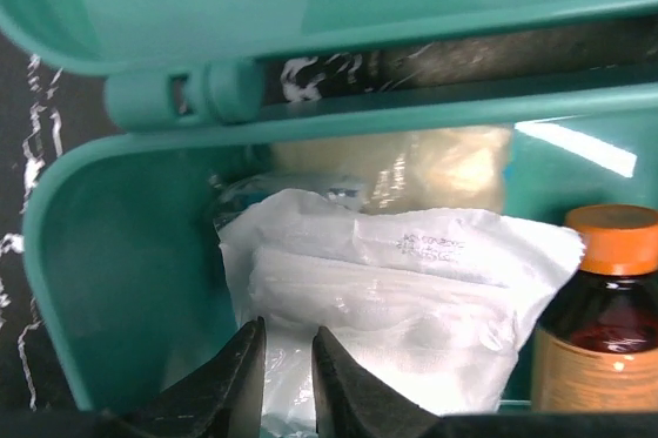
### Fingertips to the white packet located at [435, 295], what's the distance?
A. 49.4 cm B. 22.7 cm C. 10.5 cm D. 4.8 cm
D

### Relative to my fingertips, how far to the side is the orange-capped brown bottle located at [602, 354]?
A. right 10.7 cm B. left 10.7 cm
A

